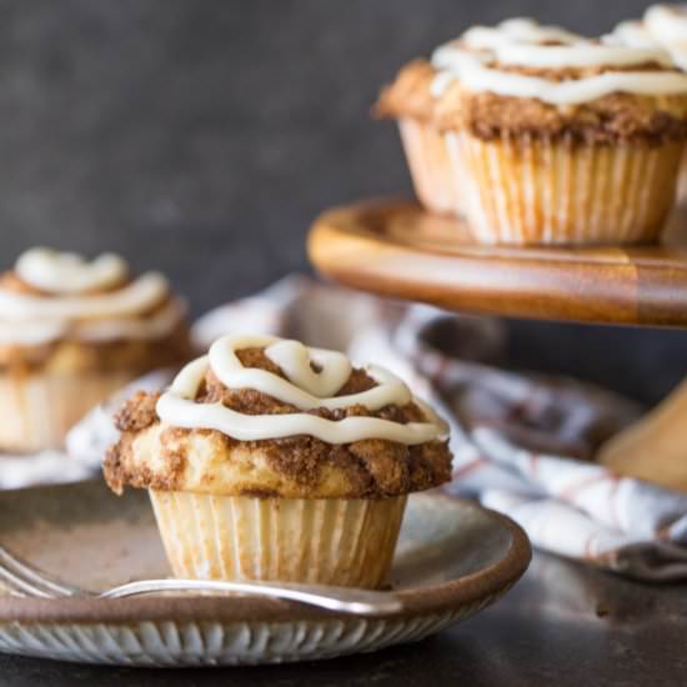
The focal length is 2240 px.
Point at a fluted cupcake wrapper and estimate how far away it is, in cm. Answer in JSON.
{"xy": [280, 537], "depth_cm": 53.4}
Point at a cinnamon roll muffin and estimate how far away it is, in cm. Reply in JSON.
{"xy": [279, 462], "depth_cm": 51.5}
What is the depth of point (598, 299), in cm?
56.1
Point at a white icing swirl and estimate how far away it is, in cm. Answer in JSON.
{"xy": [295, 395], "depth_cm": 52.6}
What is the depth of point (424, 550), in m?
0.571
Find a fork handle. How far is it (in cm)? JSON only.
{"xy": [272, 590], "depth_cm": 49.2}
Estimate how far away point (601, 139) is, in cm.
61.2
